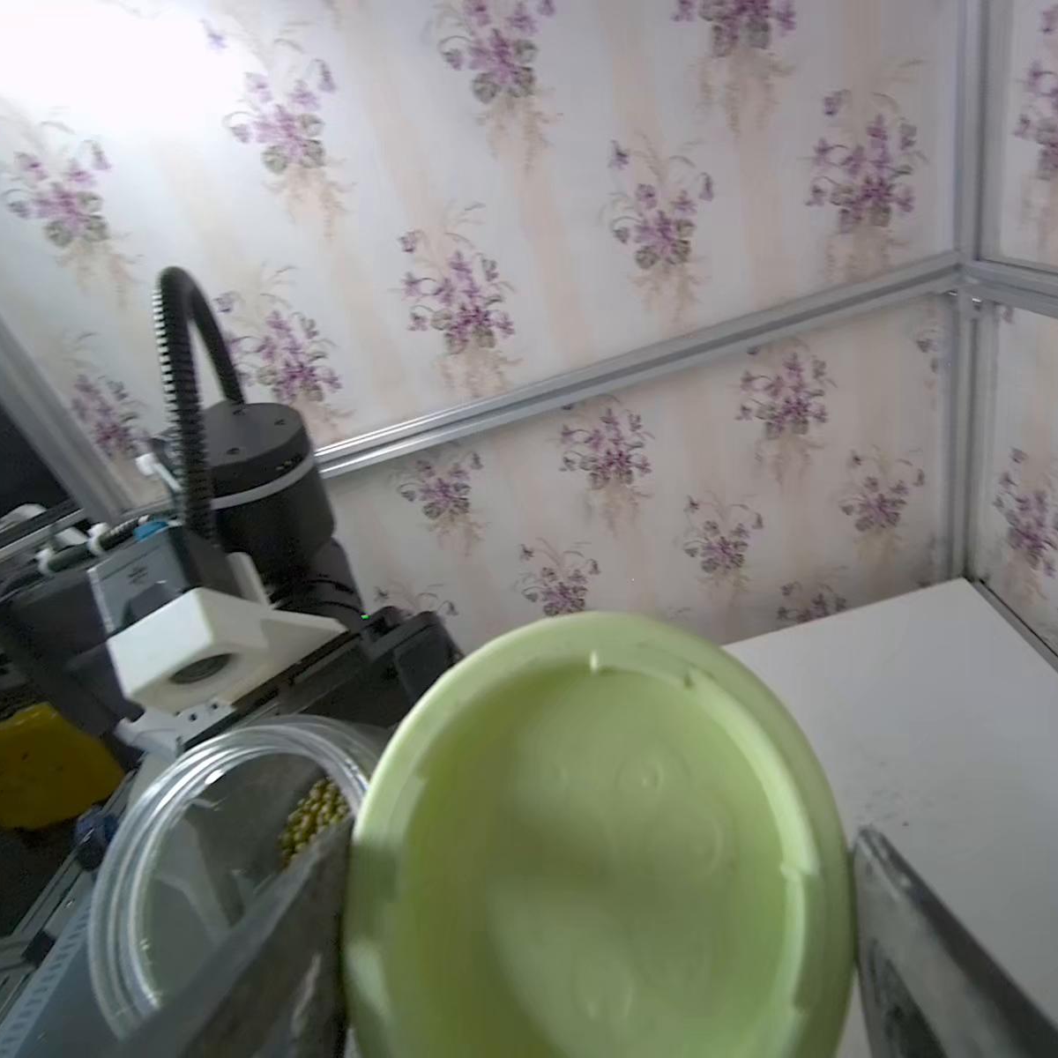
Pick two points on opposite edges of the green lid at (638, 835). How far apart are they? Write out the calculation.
Real span ~ 7.0 cm
Edges: (354, 835), (842, 835)
Span in pixels = 842 - 354 = 488 px
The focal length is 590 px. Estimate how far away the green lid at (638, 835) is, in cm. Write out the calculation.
Depth = focal length * real span / span in pixels = 590 * 7.0 / 488 = 8.5 cm
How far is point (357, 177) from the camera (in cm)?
58.9
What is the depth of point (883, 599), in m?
0.875
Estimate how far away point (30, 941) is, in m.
0.713
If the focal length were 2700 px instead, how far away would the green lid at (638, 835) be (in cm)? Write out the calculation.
Depth = focal length * real span / span in pixels = 2700 * 7.0 / 488 = 38.7 cm
